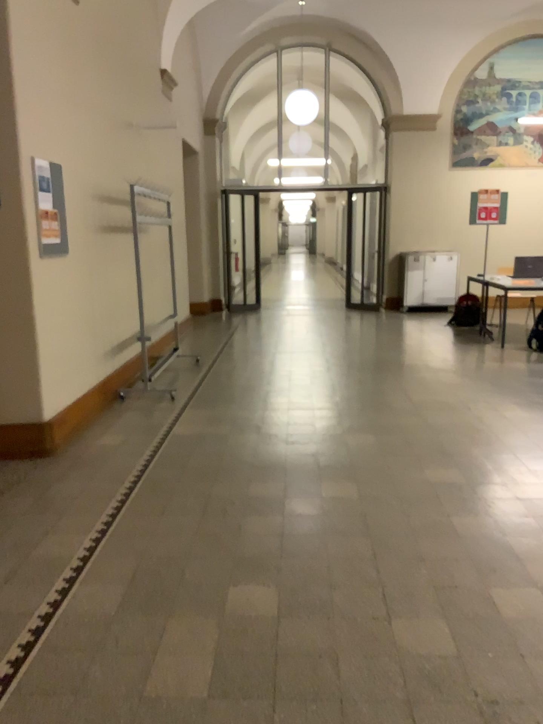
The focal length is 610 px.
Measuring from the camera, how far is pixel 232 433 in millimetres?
4180

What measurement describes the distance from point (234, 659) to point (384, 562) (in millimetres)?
821

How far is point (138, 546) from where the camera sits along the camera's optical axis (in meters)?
2.68

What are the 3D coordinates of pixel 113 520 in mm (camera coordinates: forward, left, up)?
(2922, 758, -802)

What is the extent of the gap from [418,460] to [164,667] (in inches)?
83.8

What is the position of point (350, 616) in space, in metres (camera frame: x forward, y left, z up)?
(2.17, -0.29, -0.94)

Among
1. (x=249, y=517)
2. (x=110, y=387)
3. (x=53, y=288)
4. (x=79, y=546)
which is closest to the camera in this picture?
(x=79, y=546)

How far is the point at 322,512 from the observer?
2992 millimetres

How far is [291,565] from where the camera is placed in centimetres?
251

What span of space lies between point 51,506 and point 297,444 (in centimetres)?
157

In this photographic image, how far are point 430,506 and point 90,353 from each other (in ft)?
9.05

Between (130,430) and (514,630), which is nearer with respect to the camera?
(514,630)

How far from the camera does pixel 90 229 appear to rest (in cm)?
454

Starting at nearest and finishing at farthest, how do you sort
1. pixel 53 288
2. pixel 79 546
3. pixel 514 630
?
1. pixel 514 630
2. pixel 79 546
3. pixel 53 288

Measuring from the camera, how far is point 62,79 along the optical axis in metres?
4.03

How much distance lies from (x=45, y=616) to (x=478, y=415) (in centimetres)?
328

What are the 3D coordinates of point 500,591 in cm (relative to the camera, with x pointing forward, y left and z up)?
(231, -88, -90)

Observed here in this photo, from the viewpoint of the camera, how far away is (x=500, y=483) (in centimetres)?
328

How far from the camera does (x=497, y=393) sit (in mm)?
4969

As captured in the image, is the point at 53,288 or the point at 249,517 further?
the point at 53,288

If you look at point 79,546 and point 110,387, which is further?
point 110,387

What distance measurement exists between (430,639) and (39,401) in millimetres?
2700

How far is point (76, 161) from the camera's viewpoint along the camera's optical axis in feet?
14.0
